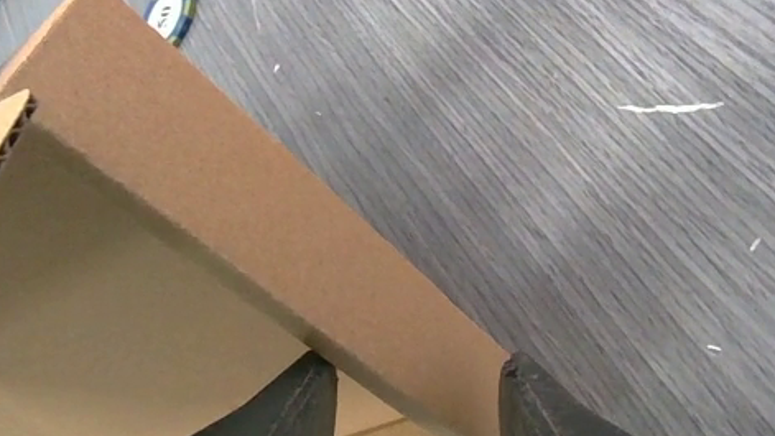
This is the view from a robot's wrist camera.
Leaving out the nearer of the small white scratch at pixel column 700, row 106 and the poker chip at pixel column 171, row 7 to the camera, is the poker chip at pixel column 171, row 7 the one left?
=> Yes
Would shifting the gripper to the left, as the camera sees it, shrink its sideways misalignment with the poker chip at pixel column 171, row 7?
=> Yes
Which way should a virtual pan shift the view, right or left, so that the poker chip at pixel column 171, row 7 drifts toward the edge?
=> Right
